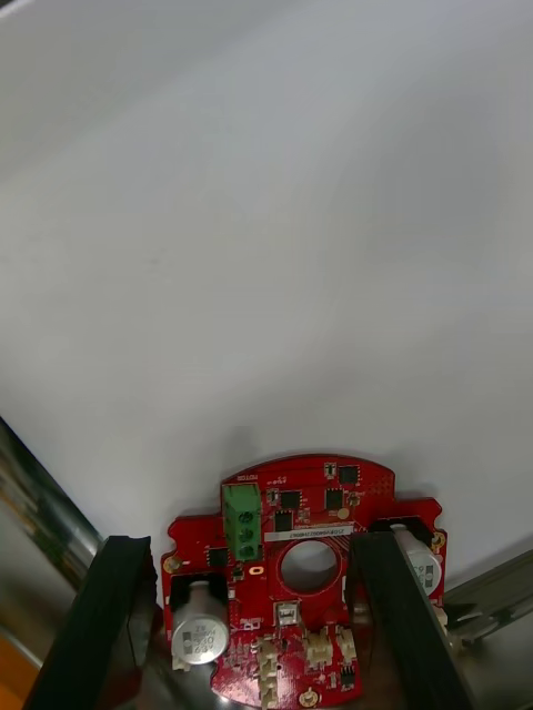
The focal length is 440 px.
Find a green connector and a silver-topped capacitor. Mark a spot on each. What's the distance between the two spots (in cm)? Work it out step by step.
Green connector: pixel (241, 508), depth ≈ 11.9 cm
Silver-topped capacitor: pixel (200, 629), depth ≈ 11.7 cm
Difference in the image plane ≈ 3.5 cm
Depth difference = 11.9 − 11.7 = 0.2 cm
Total distance = √(difference in the image plane² + depth difference²) = √(3.5² + 0.2²) = 3.5 cm
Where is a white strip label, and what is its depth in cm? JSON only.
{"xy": [332, 530], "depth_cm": 13.5}
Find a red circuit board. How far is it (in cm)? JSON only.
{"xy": [254, 597], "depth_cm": 13.6}
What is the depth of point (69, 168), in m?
0.101
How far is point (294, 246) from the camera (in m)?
0.112
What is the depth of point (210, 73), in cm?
9.8
